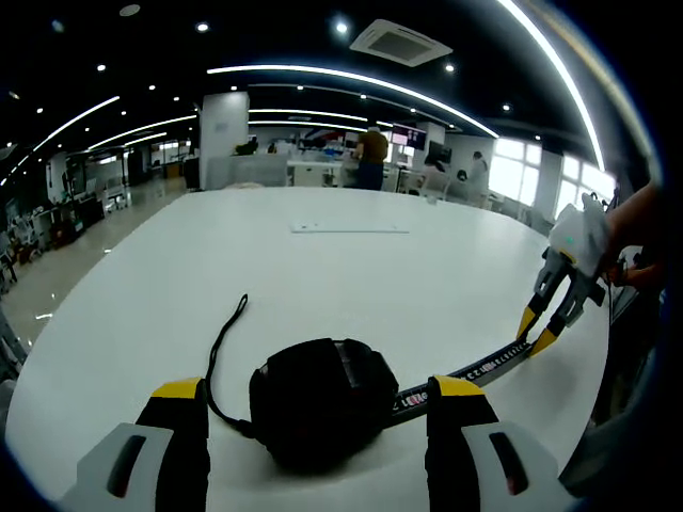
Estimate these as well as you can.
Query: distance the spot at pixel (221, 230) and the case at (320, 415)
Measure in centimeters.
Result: 45.4cm.
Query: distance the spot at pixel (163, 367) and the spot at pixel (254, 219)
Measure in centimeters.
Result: 43.4cm.
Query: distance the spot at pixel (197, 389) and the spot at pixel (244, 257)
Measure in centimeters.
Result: 29.2cm.
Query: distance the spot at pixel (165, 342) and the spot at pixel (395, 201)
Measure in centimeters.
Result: 92.0cm.
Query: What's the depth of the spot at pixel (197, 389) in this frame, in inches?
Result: 3.2in.
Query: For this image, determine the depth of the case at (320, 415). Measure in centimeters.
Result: 8.8cm.
